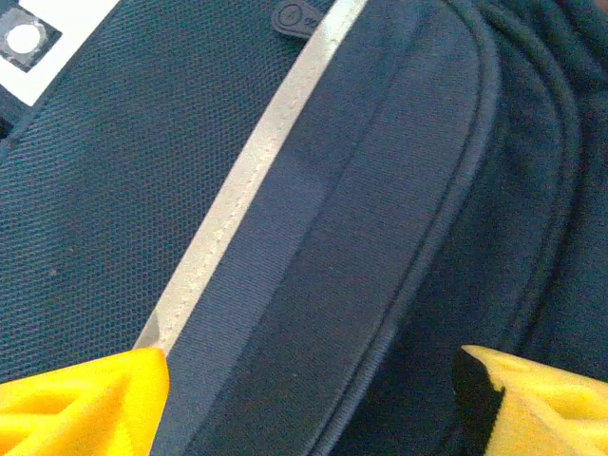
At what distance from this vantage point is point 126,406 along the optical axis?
81 mm

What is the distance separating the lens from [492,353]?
8.3 cm

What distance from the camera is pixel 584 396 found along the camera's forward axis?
6.8 cm

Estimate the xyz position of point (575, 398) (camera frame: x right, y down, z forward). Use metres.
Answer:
(0.052, 0.032, 0.069)

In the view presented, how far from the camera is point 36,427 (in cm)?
6.1

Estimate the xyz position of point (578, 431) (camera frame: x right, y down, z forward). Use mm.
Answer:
(42, 31, 56)

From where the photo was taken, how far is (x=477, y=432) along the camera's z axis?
0.082m

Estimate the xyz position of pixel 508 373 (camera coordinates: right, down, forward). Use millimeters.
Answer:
(42, 29, 74)

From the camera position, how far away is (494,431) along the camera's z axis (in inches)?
2.89

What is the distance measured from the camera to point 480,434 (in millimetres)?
80

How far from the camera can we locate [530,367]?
76 millimetres

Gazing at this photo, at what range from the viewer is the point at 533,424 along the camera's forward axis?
0.199 ft
